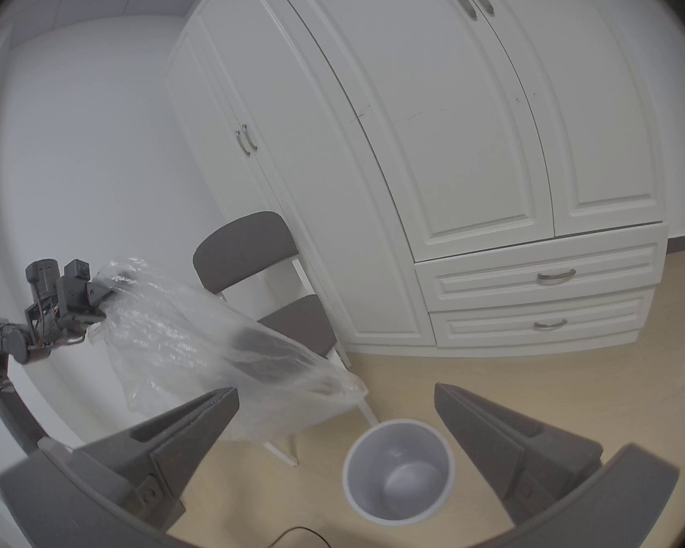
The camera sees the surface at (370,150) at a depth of 20.7 in.
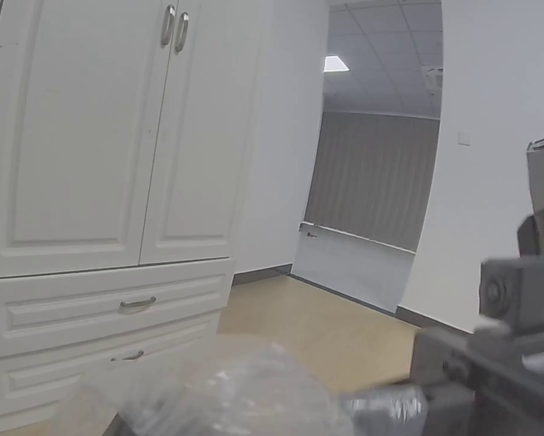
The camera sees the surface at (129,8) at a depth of 21.9 in.
